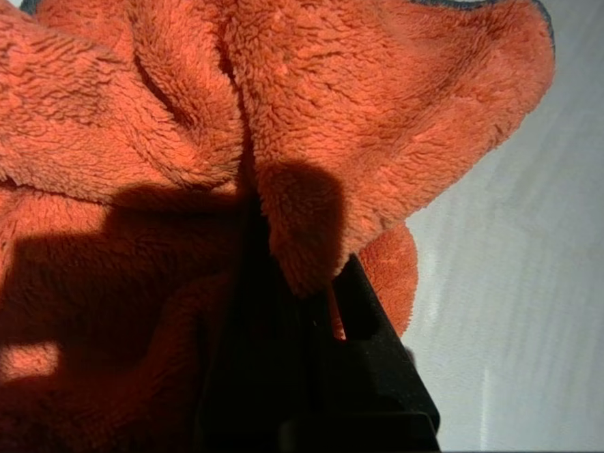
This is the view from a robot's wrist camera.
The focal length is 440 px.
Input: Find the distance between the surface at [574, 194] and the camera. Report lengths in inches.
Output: 7.9 inches
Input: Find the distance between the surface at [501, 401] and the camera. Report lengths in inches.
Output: 7.2 inches
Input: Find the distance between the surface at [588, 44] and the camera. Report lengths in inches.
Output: 8.0 inches
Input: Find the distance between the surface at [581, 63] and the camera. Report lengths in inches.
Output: 8.0 inches
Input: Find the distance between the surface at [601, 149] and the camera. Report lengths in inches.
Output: 8.1 inches
